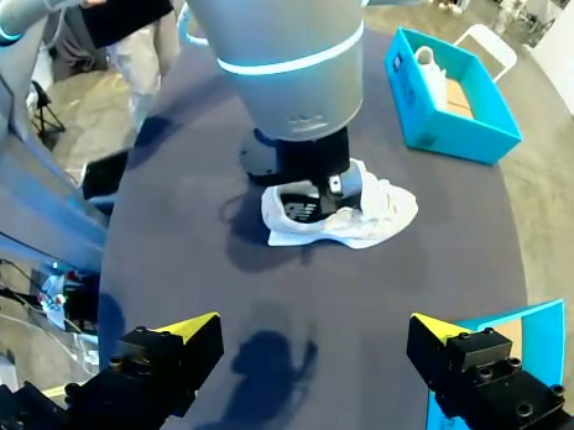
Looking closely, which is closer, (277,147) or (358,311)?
(277,147)

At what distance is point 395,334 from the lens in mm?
405

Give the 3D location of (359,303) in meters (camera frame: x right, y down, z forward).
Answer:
(0.125, 0.155, 0.425)

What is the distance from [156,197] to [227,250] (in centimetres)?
19.0

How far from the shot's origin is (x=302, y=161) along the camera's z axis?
240 millimetres

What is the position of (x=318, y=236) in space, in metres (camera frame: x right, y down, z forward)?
(0.051, 0.035, 0.421)

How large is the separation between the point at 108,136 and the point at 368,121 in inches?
67.59

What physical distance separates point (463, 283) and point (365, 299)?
0.754 feet

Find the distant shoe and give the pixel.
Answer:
(343, 215)

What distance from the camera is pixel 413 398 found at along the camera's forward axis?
355mm

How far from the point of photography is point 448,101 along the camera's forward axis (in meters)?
0.634

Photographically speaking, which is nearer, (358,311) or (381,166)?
(358,311)

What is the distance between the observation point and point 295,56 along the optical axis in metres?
0.119

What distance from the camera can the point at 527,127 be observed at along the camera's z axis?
1817 mm

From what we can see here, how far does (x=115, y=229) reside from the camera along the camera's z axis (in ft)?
1.483

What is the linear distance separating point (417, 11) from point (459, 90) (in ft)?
11.202

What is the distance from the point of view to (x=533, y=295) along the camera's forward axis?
3.834ft

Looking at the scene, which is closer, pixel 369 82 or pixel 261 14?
pixel 261 14
